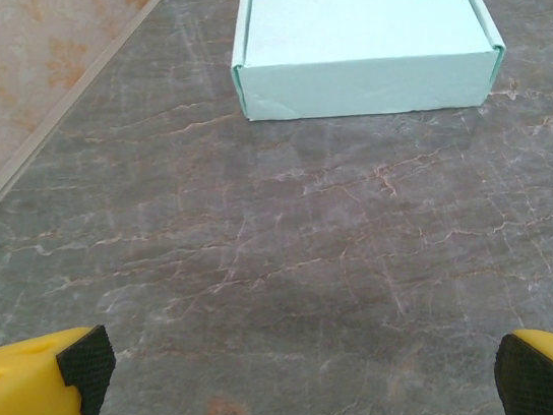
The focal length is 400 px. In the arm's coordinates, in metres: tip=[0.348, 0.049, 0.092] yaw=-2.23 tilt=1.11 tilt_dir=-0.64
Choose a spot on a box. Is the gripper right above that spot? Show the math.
Box: at (393, 41)
Spot straight below the gripper: (316, 412)
Gap right in the image ≈ 0.051 m
Gap up in the image ≈ 0.185 m
Image right, in the arm's axes = (cos(yaw), sin(yaw)) = (cos(-2.23), sin(-2.23)) = (-0.612, -0.790)
Image up, in the arm's axes = (-sin(yaw), cos(yaw)) = (0.790, -0.612)
Move = gap right × image right + gap up × image up = 0.051 × (-0.612, -0.790) + 0.185 × (0.790, -0.612) = (0.115, -0.154) m
Goal = tip + move = (0.348, 0.049) + (0.115, -0.154) = (0.463, -0.105) m
Distance to move = √(0.115² + (-0.154)²) = 0.192 m
Lined up (within 0.02 m)? 0.192 ≥ 0.02, so no
